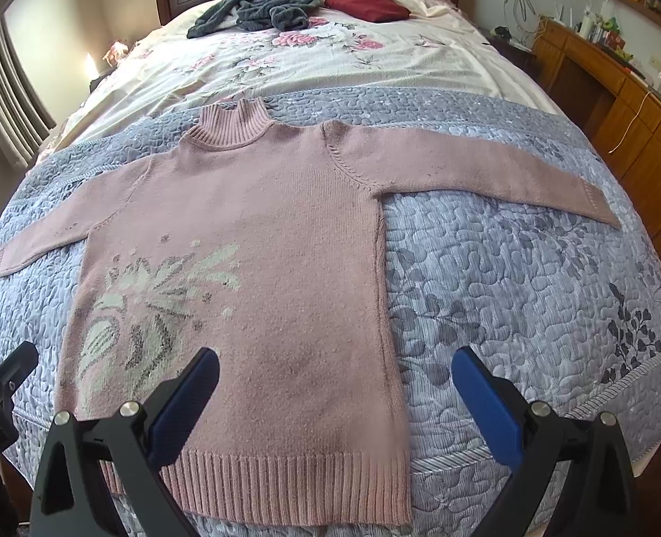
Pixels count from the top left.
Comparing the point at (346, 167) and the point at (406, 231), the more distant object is the point at (346, 167).
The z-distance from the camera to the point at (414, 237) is 12.5 inches.
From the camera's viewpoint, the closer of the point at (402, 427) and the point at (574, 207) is the point at (402, 427).
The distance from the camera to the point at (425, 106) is 18.2 inches.
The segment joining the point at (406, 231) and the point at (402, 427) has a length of 8.4 inches.
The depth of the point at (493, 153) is 15.1 inches.
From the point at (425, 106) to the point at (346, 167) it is 9.7 inches.
